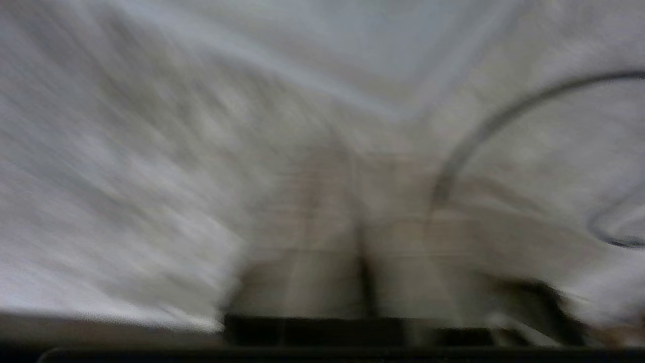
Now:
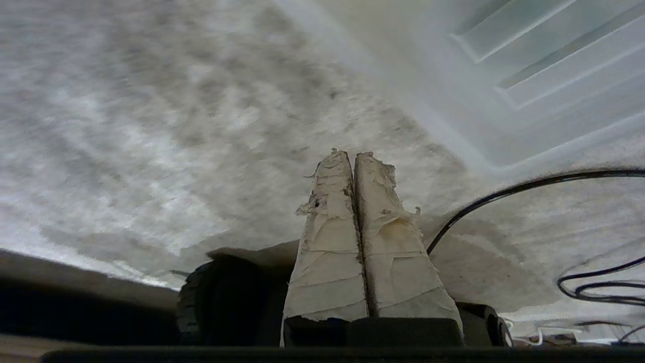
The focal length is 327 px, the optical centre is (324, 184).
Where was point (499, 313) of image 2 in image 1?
[556, 287]
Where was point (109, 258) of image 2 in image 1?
[158, 303]
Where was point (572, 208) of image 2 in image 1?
[561, 140]
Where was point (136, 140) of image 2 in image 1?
[143, 173]
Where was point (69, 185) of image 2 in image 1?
[104, 231]
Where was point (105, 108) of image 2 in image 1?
[111, 149]
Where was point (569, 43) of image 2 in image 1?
out of view
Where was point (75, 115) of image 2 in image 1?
[91, 162]
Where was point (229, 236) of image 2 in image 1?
[251, 253]
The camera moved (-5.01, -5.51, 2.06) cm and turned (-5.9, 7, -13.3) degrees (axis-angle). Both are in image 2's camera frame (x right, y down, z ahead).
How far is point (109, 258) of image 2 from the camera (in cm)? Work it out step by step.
In image 1: (158, 303)
Lens distortion: small
Without the rotation = (158, 303) rotated by (5.9, -7, 13.3) degrees = (89, 226)
Shift in y = 226 - 258 = -32 px
Pixels from centre = 226 - 184 = 42 px
Depth = (focal length * move down - pixels from centre * move ahead) / shift = (327 * (-5.51) - 42 * 2.06) / (-32) = (-1801.77 - 86.52) / (-32) = -1888.29 / (-32) = 59.0 cm
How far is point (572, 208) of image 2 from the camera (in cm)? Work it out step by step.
In image 1: (561, 140)
Lens distortion: small
Without the rotation = (561, 140) rotated by (5.9, -7, 13.3) degrees = (514, 158)
Shift in x = 514 - 572 = -58 px
Pixels from centre = 514 - 324 = 190 px
Depth = (focal length * move right - pixels from centre * move ahead) / shift = (327 * (-5.01) - 190 * 2.06) / (-58) = (-1638.27 - 391.4) / (-58) = -2029.67 / (-58) = 35.0 cm
